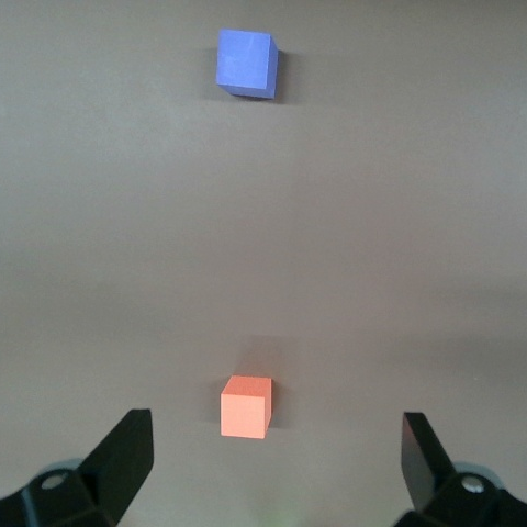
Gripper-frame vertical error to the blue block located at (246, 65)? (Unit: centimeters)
25.0 up

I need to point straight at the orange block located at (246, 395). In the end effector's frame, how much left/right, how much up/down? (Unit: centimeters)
7.1 to the left / 16.5 down

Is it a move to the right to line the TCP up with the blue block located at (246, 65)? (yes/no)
no

